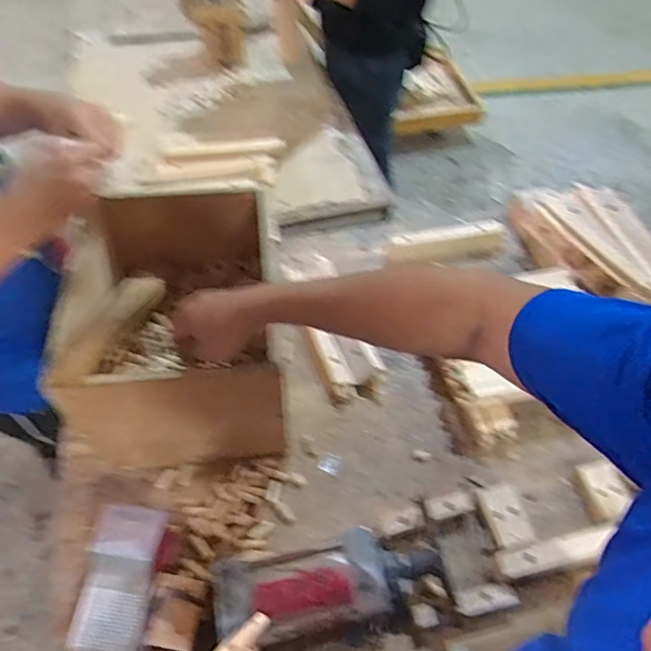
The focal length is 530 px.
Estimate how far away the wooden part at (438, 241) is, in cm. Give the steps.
Opposite edges: (384, 252), (507, 235)
Actual span ≈ 24.0 cm
Span in the image = √((507 - 384)² + (252 - 235)²) = 124 px
Depth = focal length · actual span / span in the image = 530 · 24.0 / 124 = 102.6 cm
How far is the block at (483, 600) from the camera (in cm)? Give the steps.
Opposite edges: (455, 608), (517, 593)
Actual span ≈ 7.9 cm
Span in the image = √((517 - 455)² + (608 - 593)²) = 64 px
Depth = focal length · actual span / span in the image = 530 · 7.9 / 64 = 65.4 cm
